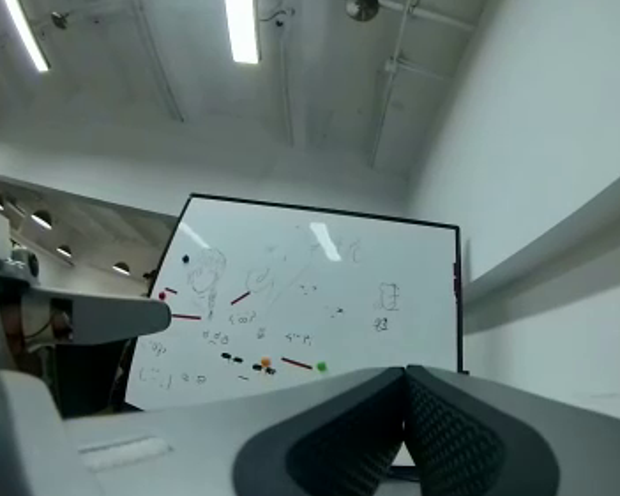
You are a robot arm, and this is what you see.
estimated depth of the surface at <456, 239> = 914 mm.
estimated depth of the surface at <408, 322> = 826 mm.
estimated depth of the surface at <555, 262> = 558 mm.
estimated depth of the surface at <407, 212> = 2364 mm.
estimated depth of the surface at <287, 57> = 1921 mm.
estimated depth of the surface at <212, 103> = 2918 mm.
